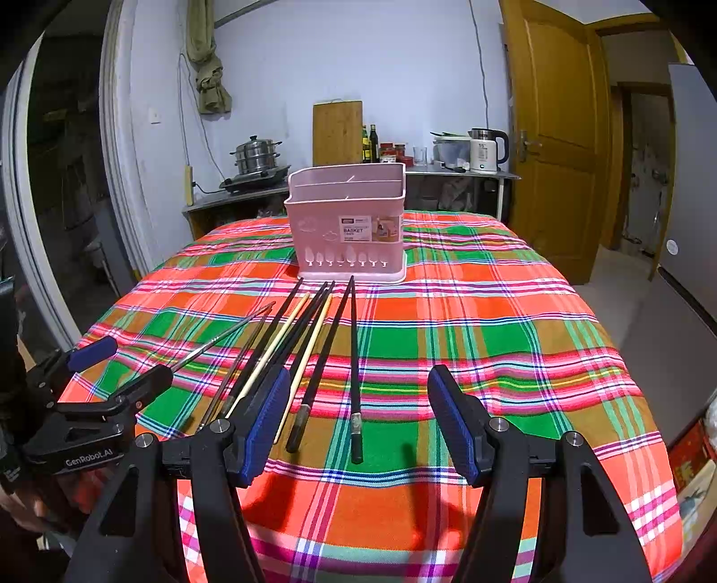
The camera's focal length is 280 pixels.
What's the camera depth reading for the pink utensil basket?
305 mm
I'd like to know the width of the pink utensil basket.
137 mm
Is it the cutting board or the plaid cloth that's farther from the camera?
the cutting board
